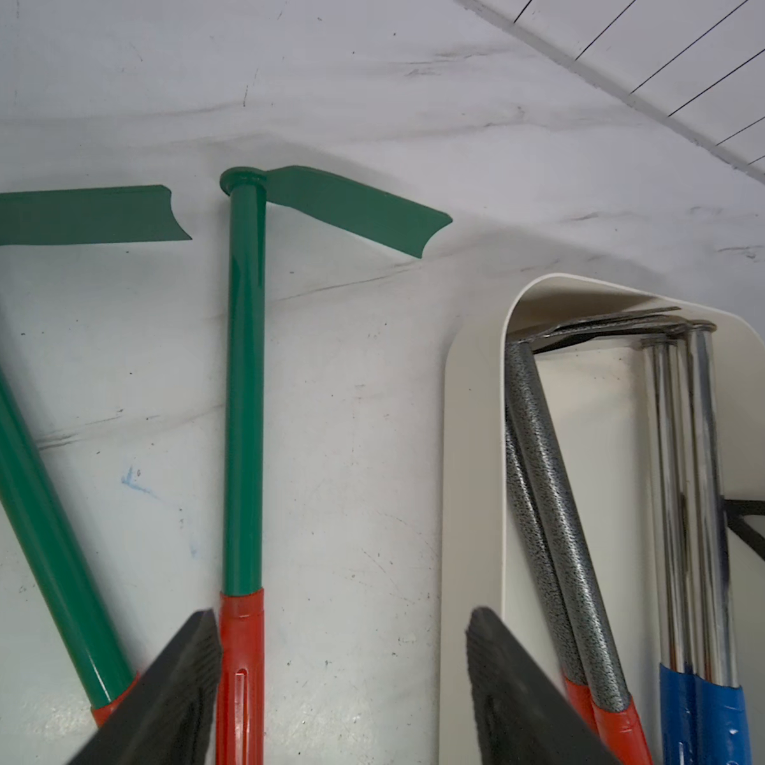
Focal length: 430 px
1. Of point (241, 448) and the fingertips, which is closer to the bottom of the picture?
the fingertips
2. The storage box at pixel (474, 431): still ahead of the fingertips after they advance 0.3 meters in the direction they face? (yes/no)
no
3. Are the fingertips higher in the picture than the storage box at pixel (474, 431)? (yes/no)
no
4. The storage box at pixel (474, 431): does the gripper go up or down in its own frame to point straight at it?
down
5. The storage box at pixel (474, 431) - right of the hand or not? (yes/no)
yes
